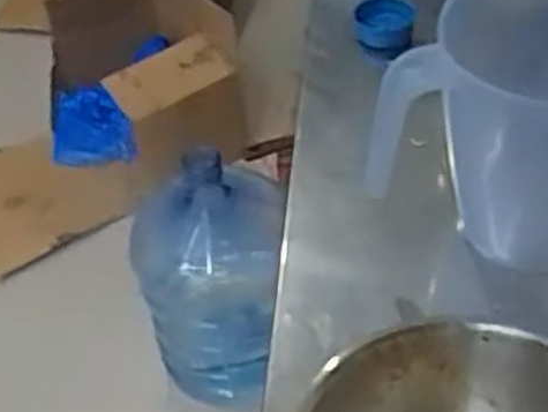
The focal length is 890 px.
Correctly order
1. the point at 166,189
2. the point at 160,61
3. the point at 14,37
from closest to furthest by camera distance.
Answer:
1. the point at 166,189
2. the point at 160,61
3. the point at 14,37

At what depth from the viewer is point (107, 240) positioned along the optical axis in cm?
187.9

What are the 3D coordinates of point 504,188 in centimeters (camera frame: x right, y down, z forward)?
(16.6, -1.2, 63.7)

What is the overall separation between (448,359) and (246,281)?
93.0 cm

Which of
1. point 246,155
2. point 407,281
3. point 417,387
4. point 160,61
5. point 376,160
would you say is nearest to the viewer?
point 417,387

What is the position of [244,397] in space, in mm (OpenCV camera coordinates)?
(-50, 322, 1520)

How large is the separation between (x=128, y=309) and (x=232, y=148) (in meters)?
0.39

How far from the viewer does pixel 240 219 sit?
1406 millimetres

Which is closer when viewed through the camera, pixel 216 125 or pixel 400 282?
pixel 400 282

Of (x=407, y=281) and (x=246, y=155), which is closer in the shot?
(x=407, y=281)

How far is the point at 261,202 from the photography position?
138.4cm

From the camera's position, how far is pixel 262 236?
1417 millimetres

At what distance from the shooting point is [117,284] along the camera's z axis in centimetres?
185.0

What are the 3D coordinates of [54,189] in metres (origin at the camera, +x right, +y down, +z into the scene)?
(-0.474, -0.036, 1.959)

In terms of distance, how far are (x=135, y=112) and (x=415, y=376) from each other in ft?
5.23

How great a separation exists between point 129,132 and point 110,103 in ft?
0.34

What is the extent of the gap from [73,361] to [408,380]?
1.41 metres

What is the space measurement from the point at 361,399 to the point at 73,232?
147.2cm

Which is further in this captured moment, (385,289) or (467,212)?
(385,289)

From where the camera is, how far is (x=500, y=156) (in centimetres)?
61.0

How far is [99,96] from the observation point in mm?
2001

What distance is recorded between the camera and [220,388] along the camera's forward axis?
1.50m

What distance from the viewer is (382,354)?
0.53m
